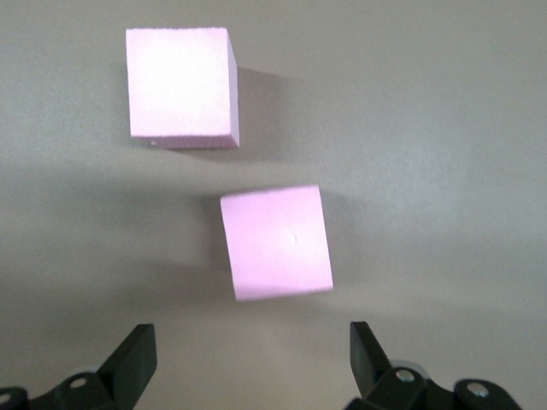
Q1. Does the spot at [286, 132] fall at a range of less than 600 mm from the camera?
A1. Yes

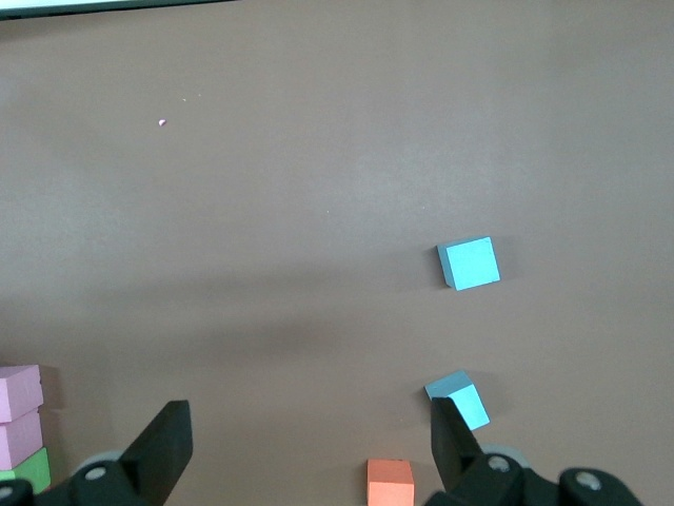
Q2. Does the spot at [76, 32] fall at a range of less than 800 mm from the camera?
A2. Yes

